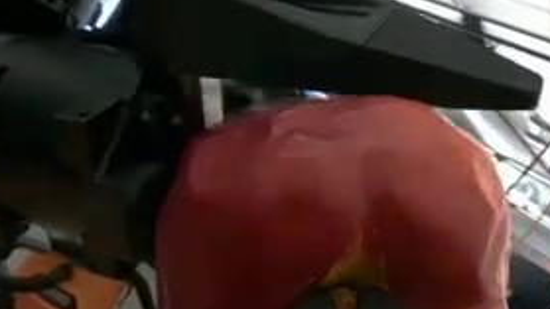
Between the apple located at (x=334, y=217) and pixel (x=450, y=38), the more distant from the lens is pixel (x=450, y=38).
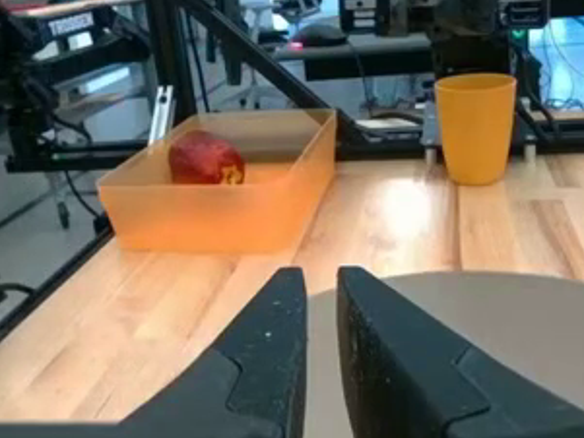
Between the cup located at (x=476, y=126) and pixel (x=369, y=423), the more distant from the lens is the cup located at (x=476, y=126).
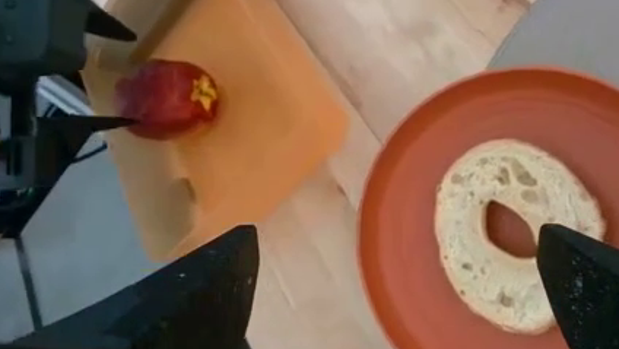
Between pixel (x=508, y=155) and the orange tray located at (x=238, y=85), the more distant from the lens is the orange tray located at (x=238, y=85).
